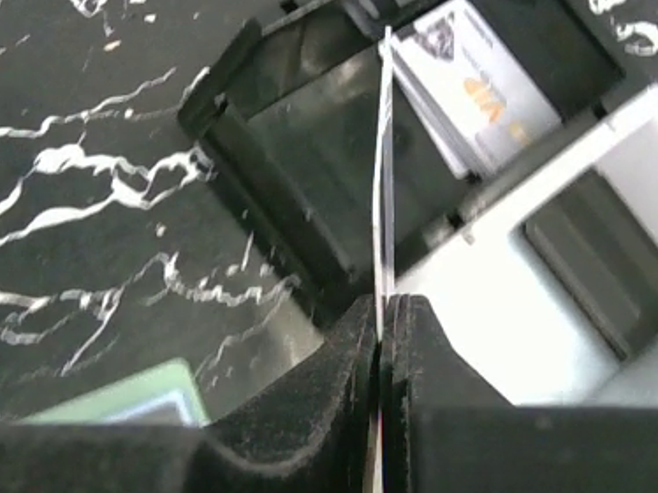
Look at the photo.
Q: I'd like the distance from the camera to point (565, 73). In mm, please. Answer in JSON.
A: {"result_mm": 340}
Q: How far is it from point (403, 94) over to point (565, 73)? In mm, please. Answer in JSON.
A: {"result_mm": 86}
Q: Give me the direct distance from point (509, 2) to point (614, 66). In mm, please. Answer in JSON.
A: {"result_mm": 69}
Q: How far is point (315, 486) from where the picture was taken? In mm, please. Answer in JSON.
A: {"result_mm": 67}
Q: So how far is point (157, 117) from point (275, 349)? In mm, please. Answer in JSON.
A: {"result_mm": 128}
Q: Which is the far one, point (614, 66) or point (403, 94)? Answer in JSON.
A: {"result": "point (403, 94)"}
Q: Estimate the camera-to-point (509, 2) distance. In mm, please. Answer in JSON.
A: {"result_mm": 345}
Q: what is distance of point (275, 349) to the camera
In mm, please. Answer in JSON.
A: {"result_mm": 334}
